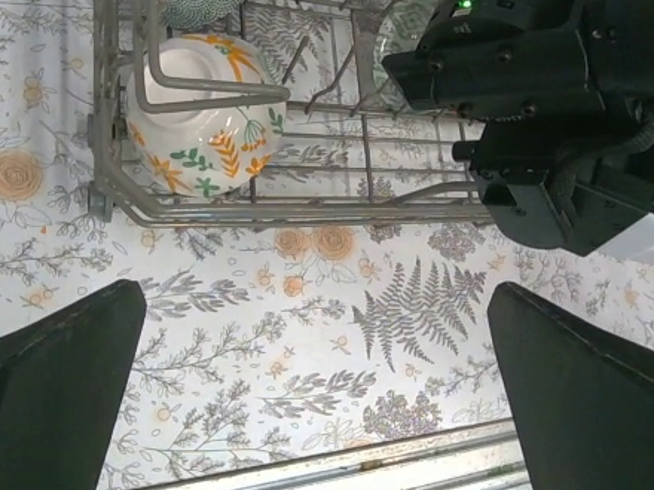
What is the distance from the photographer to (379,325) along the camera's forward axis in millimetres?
529

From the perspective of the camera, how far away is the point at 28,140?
42.9 cm

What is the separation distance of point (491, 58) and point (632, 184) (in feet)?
0.28

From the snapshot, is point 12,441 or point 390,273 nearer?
point 12,441

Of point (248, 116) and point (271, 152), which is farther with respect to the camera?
point (271, 152)

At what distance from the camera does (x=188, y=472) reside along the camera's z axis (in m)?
0.44

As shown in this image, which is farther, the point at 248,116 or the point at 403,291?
the point at 403,291

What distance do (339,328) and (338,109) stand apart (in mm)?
204

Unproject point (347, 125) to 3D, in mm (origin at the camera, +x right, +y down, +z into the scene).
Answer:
(19, -114, 547)

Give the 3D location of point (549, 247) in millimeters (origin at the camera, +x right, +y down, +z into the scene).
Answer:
(102, 1, 263)

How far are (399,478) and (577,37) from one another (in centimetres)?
43.1

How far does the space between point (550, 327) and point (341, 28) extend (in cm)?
50.3

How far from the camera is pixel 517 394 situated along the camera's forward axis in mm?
132

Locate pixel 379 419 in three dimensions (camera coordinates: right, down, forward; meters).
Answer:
(0.047, 0.153, 0.516)

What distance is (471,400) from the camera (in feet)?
1.83

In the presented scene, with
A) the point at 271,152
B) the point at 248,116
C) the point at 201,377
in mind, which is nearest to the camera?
the point at 248,116

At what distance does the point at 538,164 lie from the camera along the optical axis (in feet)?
0.75

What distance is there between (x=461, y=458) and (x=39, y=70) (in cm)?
49.3

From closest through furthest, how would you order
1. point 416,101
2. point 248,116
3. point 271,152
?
1. point 416,101
2. point 248,116
3. point 271,152

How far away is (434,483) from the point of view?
52.8cm

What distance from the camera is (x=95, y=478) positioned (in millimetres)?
121

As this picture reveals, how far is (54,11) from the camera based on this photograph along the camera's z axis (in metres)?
0.45

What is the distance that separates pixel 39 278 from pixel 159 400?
12.7 cm
